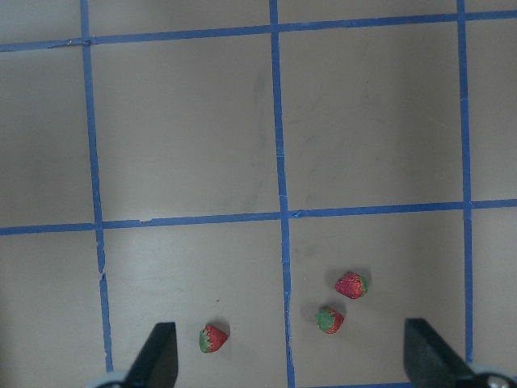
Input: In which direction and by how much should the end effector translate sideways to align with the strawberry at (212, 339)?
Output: Left 7.5 cm
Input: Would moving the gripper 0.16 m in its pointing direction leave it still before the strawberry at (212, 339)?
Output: Yes
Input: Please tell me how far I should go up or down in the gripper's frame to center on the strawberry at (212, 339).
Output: Down 15.6 cm
